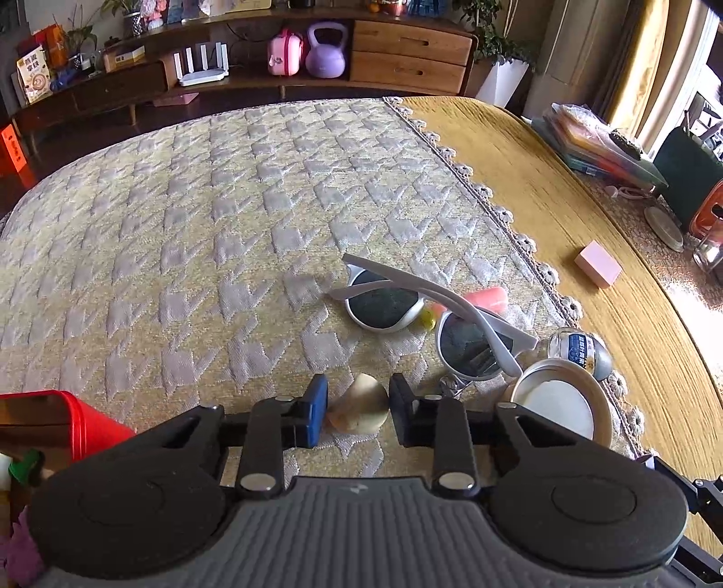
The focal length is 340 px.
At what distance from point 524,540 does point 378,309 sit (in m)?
0.160

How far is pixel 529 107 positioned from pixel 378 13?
856 millimetres

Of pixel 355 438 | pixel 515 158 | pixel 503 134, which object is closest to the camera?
pixel 355 438

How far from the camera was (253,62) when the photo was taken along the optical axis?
1311mm

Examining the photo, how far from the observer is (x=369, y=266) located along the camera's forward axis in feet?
0.645

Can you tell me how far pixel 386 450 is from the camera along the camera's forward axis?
0.161 meters

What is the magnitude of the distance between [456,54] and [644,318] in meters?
1.373

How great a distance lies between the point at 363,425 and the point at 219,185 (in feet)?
0.768

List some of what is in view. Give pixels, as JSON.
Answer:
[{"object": "red bin", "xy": [59, 421]}]

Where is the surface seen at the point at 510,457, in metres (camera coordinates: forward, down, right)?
(0.068, 0.036, 0.036)

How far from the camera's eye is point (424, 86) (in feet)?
4.056

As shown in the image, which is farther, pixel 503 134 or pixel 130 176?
pixel 503 134

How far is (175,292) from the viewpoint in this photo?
0.666ft

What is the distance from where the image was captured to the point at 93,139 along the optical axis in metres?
1.193

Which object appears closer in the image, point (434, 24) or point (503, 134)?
point (503, 134)

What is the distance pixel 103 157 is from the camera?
27.8cm

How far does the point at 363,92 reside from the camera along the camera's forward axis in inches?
52.81

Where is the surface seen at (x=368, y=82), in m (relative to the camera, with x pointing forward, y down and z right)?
(1.226, -0.930, 0.048)
